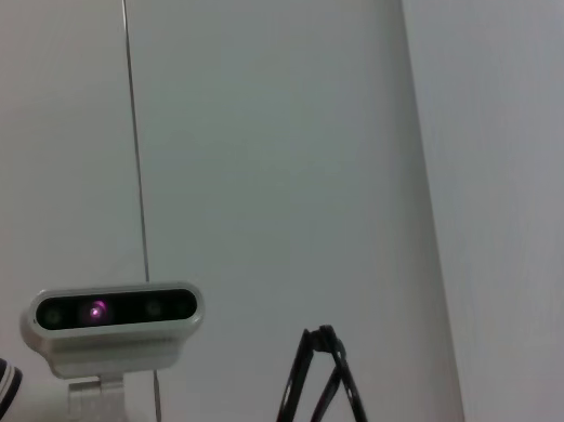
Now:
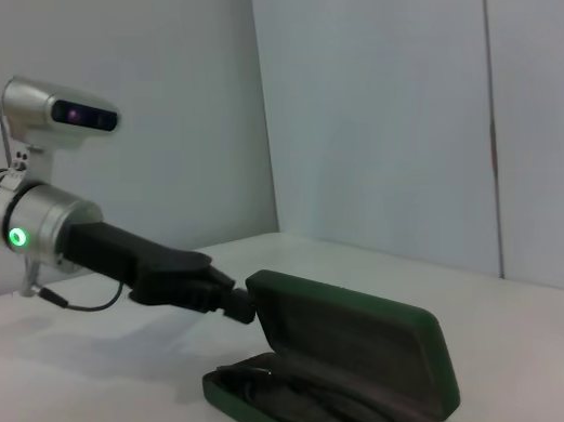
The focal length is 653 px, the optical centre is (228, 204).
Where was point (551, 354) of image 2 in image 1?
out of view
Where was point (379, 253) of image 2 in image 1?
out of view
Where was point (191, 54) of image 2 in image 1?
[382, 293]
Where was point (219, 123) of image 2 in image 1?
[416, 373]
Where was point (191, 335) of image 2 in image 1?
out of view
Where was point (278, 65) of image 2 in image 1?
[489, 310]
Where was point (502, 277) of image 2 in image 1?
out of view
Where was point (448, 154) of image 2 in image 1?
out of view
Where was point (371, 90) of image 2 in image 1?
out of view
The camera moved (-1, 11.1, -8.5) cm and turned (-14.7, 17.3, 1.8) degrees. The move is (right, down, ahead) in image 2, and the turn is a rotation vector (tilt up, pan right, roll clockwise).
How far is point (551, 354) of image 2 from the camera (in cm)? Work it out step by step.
Match in image 1: out of view, so can't triangulate
Depth by eye: about 51.7 cm
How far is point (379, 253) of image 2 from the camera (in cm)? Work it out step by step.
Match in image 1: out of view, so can't triangulate
Depth by eye: about 86.6 cm
